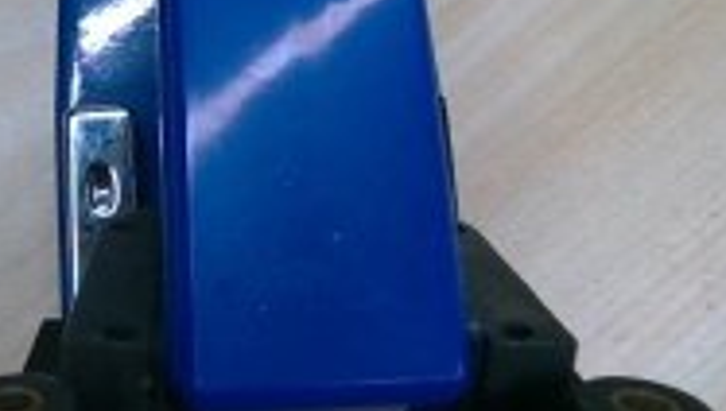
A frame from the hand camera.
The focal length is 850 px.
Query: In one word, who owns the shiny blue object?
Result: Unknown
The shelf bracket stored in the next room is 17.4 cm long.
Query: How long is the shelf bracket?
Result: 17.4 cm long
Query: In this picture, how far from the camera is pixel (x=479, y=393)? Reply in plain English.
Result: It's roughly 80mm from the lens.
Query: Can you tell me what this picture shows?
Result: A close-up of a glossy blue object with a shiny metal piece beside it, between black gripper-like parts above a pale, wood-grained surface.
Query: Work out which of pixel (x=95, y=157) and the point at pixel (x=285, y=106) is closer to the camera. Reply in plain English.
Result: The point at pixel (x=285, y=106).
